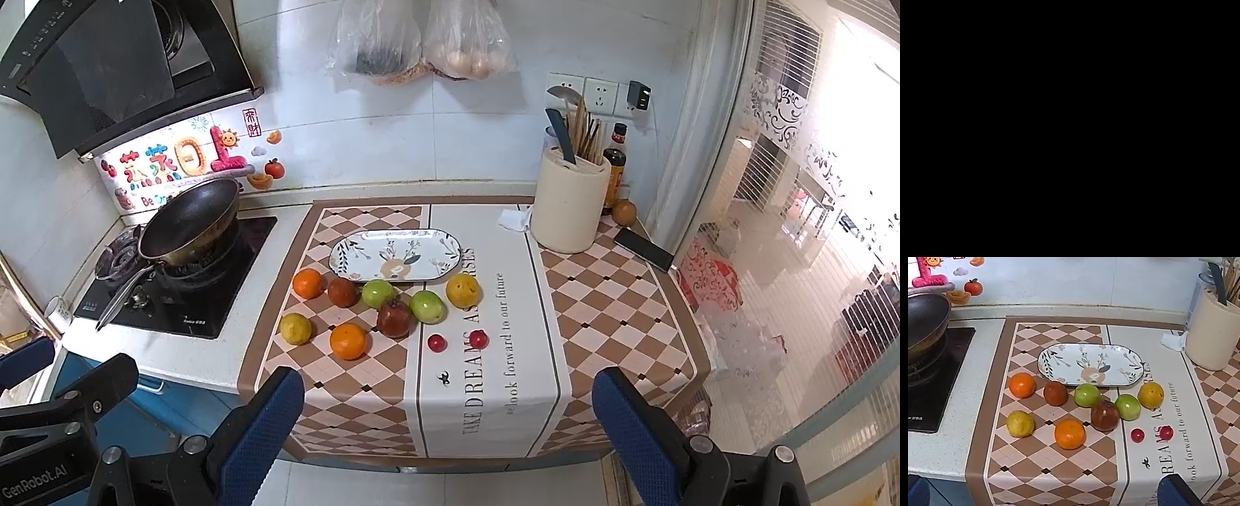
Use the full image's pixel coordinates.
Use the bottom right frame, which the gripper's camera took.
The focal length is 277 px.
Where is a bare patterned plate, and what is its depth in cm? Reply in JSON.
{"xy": [1091, 370], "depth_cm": 71.8}
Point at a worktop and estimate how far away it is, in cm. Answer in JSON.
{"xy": [968, 359], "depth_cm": 77.2}
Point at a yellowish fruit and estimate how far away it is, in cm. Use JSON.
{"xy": [1020, 423], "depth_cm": 57.2}
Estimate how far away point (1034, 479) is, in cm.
53.4
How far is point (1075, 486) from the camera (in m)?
0.54
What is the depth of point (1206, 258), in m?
0.68
